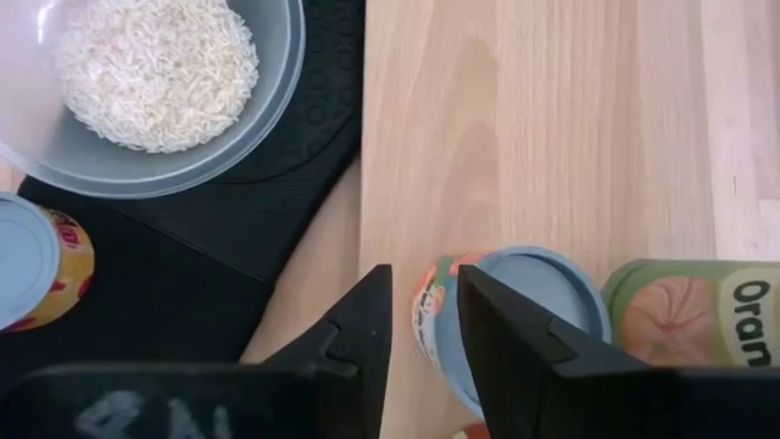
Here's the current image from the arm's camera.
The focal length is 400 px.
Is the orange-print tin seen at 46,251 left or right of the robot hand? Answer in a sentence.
Measured against the claw, the orange-print tin seen at 46,251 lies left.

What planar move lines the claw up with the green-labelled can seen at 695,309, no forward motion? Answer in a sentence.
Lining up the fingers on the green-labelled can seen at 695,309 means moving them 4.3 inches right and 1.2 inches down.

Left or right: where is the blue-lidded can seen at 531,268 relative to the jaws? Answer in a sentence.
Compared with the jaws, the blue-lidded can seen at 531,268 is off to the right.

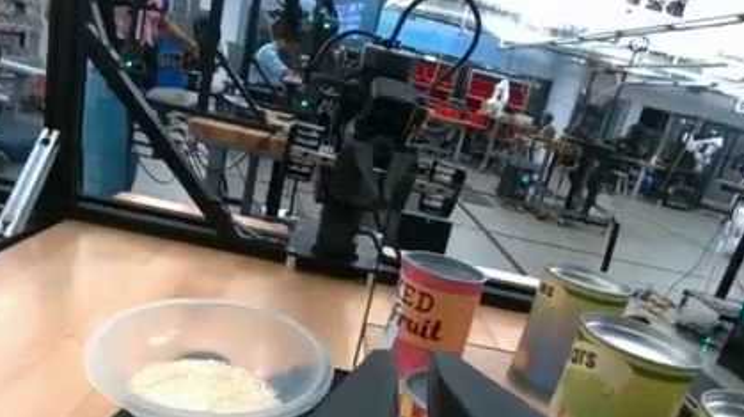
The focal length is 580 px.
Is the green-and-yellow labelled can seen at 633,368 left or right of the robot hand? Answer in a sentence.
Measured against the claw, the green-and-yellow labelled can seen at 633,368 lies right.

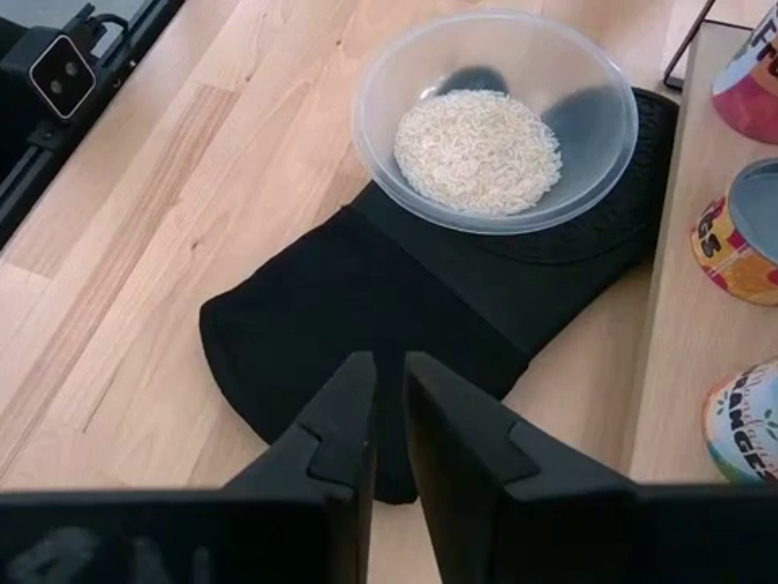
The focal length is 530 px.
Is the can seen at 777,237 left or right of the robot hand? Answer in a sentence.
Measured against the claw, the can seen at 777,237 lies right.

